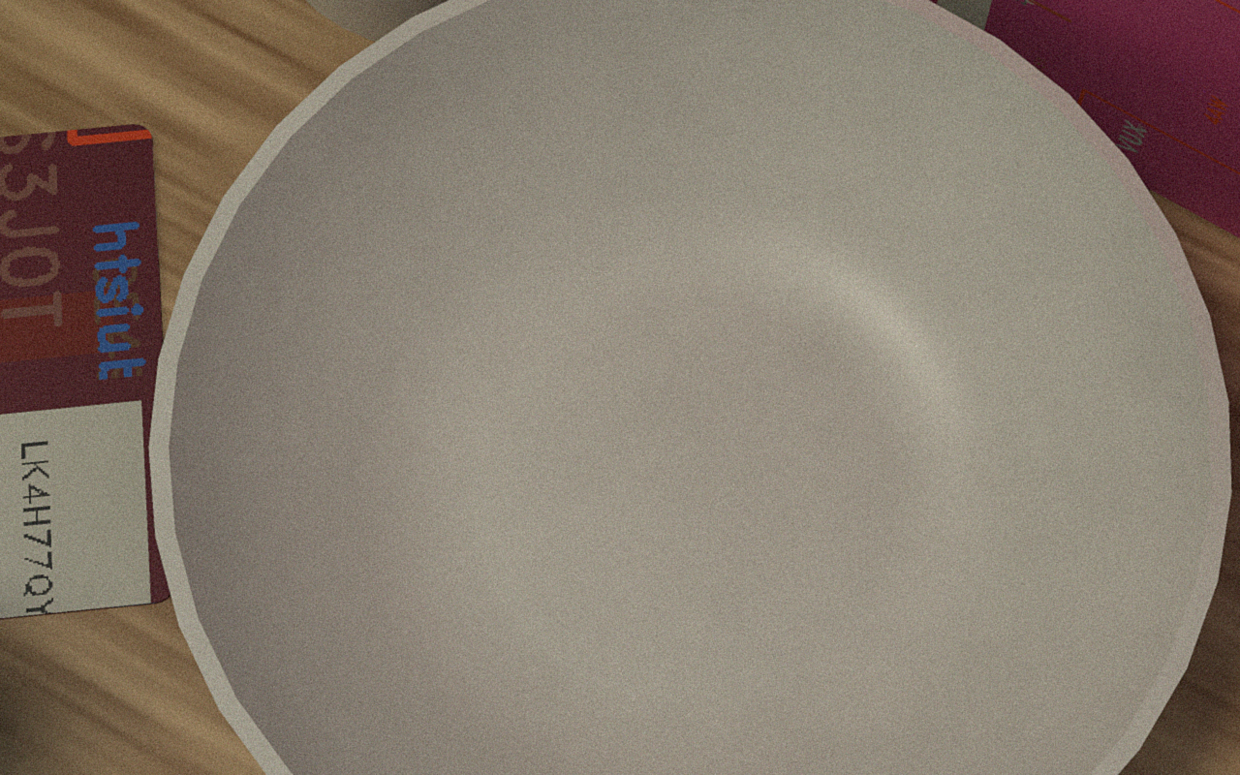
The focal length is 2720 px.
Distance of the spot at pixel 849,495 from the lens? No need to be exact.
about 44 cm

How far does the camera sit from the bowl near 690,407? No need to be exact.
about 45 cm

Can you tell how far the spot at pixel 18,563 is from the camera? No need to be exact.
about 44 cm

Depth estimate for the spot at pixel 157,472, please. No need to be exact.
about 41 cm

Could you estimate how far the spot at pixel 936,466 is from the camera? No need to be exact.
about 45 cm

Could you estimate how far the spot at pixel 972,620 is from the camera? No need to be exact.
about 43 cm

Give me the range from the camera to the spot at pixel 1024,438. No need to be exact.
about 44 cm

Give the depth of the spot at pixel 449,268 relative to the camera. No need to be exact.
about 45 cm

